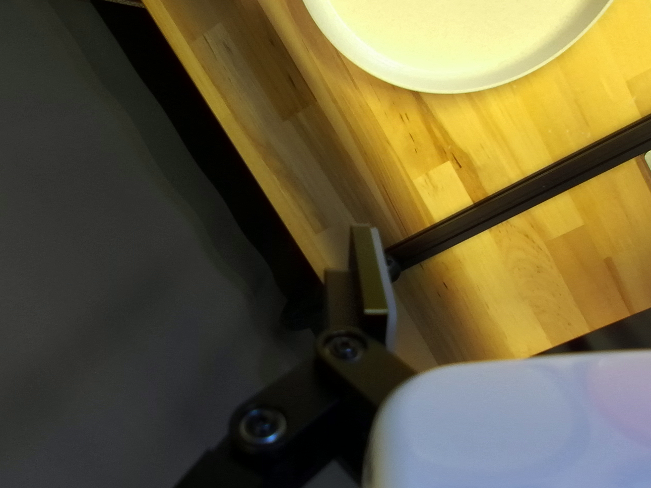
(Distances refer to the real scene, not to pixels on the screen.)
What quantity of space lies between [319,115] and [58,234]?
0.228 metres

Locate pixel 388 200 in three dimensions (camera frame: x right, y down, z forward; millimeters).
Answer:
(55, -38, 473)

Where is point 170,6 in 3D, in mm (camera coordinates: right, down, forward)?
(-129, -197, 443)

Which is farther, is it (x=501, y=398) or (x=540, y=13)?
(x=540, y=13)

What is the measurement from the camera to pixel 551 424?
70 mm

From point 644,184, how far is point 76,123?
0.484m

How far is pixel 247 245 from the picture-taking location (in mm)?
632

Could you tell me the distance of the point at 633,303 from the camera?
477 millimetres

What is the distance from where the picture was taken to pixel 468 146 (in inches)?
17.71

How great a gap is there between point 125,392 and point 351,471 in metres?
0.312

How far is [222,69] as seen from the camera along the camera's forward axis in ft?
1.490

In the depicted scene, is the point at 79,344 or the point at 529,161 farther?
the point at 529,161

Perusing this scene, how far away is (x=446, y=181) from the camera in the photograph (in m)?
0.462

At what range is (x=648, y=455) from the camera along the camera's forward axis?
0.216 feet

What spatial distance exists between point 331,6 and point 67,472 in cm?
37.5

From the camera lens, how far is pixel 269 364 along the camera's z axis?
55.1cm

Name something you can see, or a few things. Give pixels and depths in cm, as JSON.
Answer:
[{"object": "pale plate", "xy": [460, 16], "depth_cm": 41.5}]

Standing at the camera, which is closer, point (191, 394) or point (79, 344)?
point (79, 344)
